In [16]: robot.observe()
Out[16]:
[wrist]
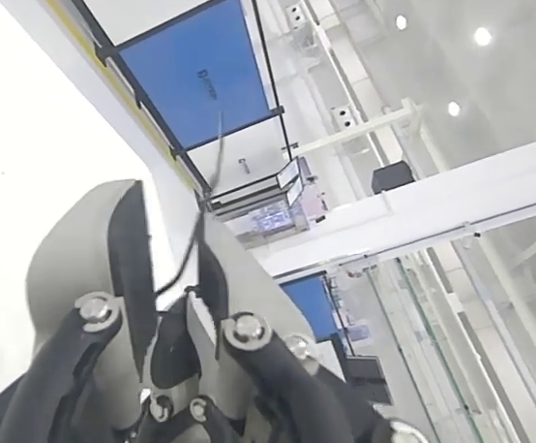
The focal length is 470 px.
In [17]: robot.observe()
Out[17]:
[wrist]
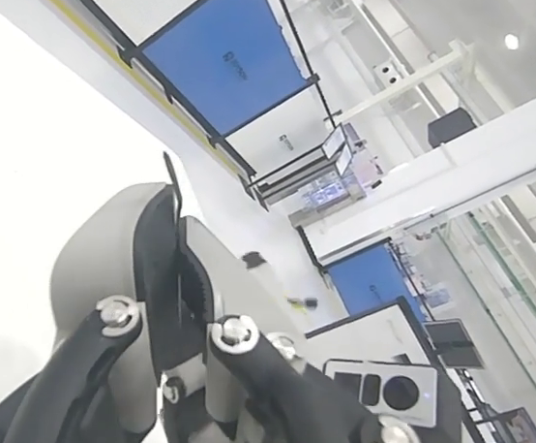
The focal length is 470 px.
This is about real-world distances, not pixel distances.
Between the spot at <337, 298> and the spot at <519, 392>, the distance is 2.28 m.
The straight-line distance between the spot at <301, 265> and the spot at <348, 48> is 2.94 m.
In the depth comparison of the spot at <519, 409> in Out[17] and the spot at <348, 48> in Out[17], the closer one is the spot at <519, 409> in Out[17].
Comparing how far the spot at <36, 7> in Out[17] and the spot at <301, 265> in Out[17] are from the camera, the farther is the spot at <301, 265> in Out[17].
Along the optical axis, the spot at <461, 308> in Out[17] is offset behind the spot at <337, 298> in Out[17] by 1.10 m.
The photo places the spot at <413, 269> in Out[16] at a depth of 5.33 m.
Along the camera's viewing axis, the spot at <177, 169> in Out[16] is 3.54 m out.
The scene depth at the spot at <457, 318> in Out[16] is 5.15 m.
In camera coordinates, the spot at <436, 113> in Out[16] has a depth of 5.27 m.
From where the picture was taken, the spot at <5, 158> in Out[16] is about 0.34 m away.
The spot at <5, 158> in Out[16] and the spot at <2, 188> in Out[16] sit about 0.03 m from each other.
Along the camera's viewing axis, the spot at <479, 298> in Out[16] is 5.19 m out.
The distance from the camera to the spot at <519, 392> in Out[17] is 4.82 m.
